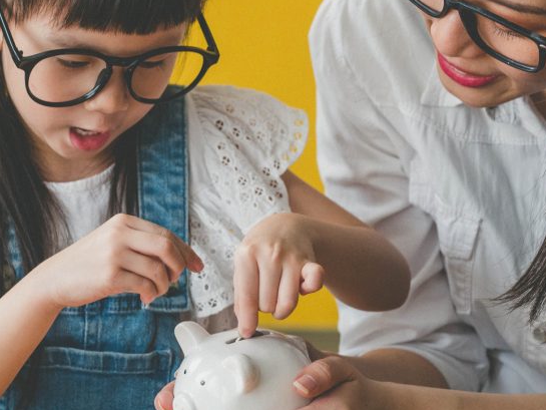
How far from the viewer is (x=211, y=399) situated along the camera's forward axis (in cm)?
92

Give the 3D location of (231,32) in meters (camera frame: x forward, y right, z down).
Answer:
(2.55, -0.09, -0.38)

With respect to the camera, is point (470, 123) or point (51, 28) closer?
point (51, 28)

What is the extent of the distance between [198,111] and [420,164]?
0.27m

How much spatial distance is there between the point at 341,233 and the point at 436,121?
0.80 feet

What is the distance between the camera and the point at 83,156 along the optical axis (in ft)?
4.19

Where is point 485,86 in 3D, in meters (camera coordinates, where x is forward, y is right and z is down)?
(1.12, 0.21, -0.11)

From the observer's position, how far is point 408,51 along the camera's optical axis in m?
1.35

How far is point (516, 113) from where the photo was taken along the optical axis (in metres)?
1.31

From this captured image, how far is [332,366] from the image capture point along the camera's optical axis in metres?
0.99

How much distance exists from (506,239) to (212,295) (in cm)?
35

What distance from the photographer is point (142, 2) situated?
3.56ft

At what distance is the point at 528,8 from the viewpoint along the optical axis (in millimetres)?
1009

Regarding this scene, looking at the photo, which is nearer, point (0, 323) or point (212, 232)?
point (0, 323)

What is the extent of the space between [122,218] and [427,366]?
52 centimetres

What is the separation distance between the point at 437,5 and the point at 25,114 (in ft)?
1.40

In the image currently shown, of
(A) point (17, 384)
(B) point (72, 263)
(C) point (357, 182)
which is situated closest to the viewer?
(B) point (72, 263)

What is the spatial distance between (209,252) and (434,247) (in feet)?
1.00

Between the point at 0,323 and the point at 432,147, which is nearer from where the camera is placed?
the point at 0,323

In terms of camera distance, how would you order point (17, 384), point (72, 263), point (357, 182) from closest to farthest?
point (72, 263) < point (17, 384) < point (357, 182)

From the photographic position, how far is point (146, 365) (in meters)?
1.26

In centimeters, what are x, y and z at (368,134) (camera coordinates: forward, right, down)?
(141, 12, -9)

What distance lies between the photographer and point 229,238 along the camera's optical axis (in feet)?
4.17
